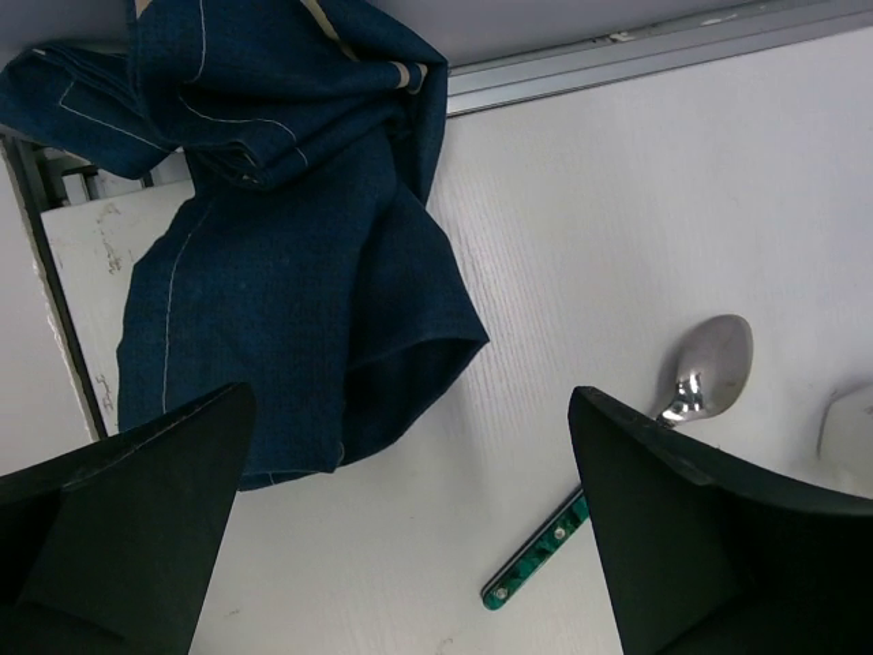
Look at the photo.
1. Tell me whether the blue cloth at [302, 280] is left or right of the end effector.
left
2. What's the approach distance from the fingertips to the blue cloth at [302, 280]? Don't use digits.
six centimetres
